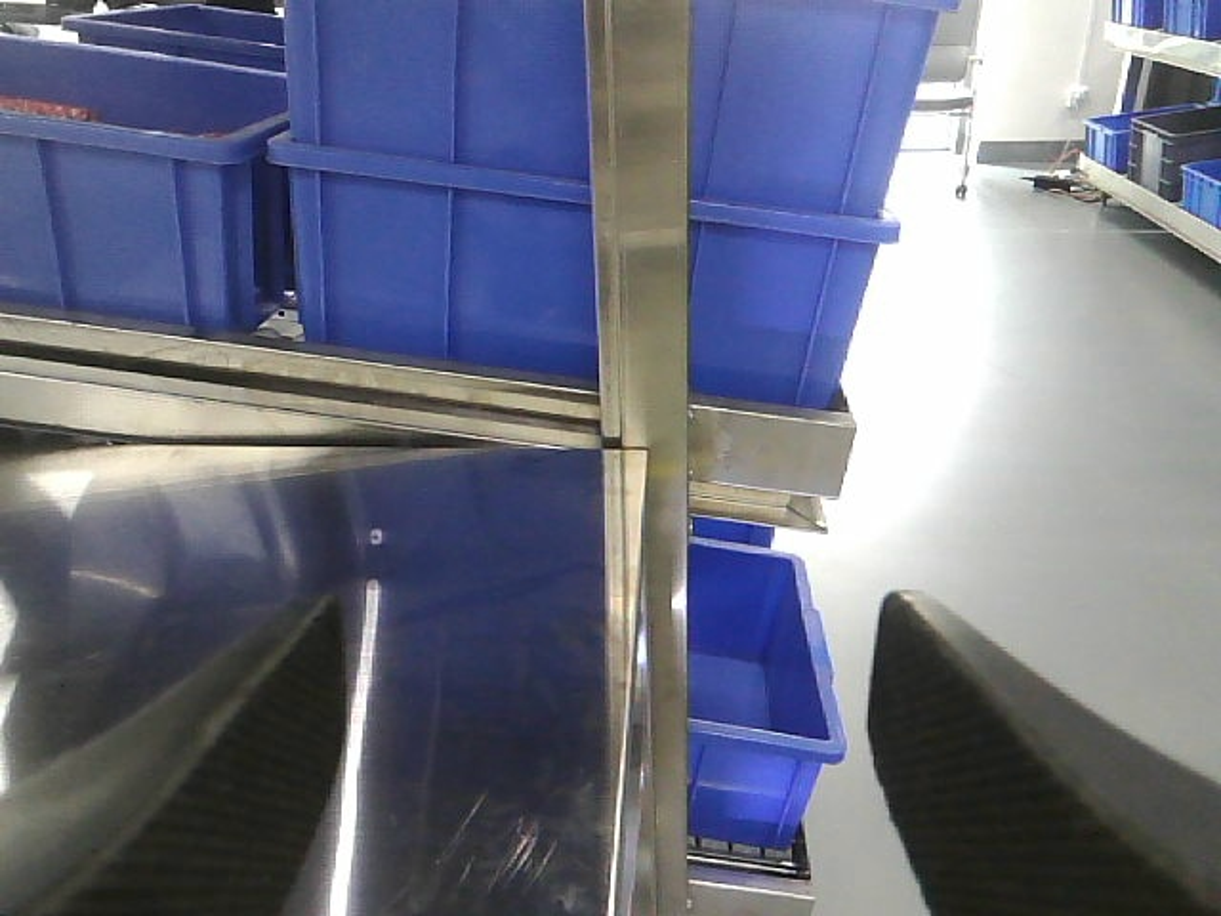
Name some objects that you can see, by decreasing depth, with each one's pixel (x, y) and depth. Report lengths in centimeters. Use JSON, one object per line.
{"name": "blue plastic bin", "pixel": [765, 718], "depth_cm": 134.7}
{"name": "blue plastic bin", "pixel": [195, 31], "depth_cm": 116.9}
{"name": "metal shelving rack", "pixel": [769, 464], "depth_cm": 77.7}
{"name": "blue plastic bin", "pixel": [409, 256], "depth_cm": 75.7}
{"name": "blue plastic bin", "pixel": [145, 210], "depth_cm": 72.5}
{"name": "blue plastic bin", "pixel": [804, 105], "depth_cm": 69.1}

